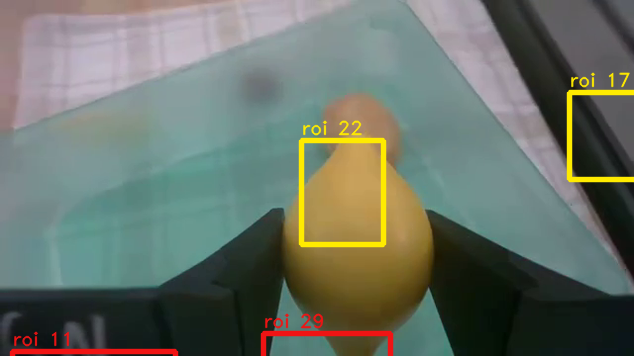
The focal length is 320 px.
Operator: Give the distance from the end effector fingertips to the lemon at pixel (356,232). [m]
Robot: 0.028 m
